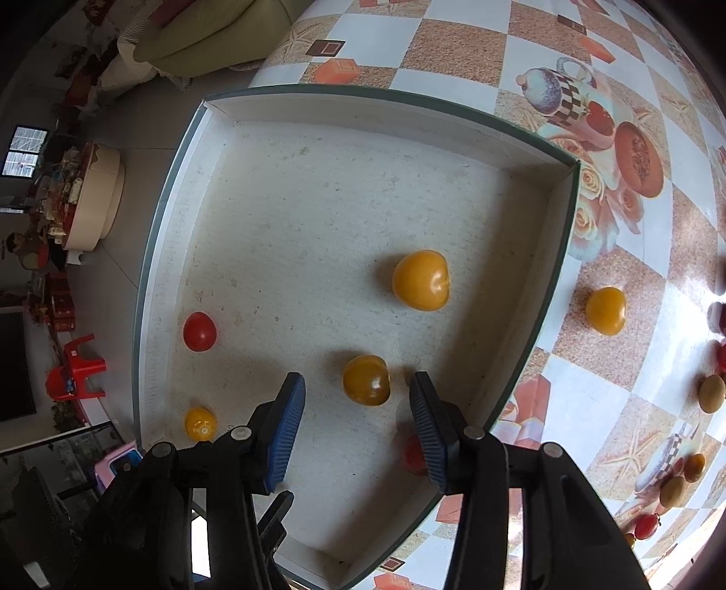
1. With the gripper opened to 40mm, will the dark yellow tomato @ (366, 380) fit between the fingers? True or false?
True
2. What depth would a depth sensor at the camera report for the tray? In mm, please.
Approx. 136mm
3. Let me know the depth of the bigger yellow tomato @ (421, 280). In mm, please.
Approx. 102mm
